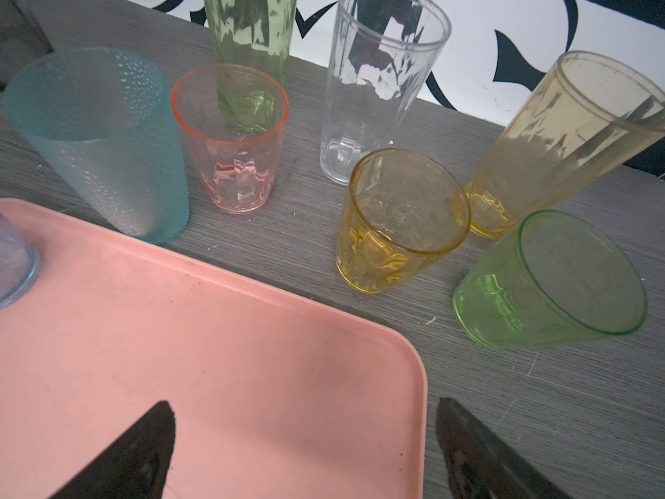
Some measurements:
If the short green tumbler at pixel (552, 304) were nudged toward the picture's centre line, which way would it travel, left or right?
left
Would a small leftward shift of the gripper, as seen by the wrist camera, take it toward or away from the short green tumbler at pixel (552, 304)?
away from
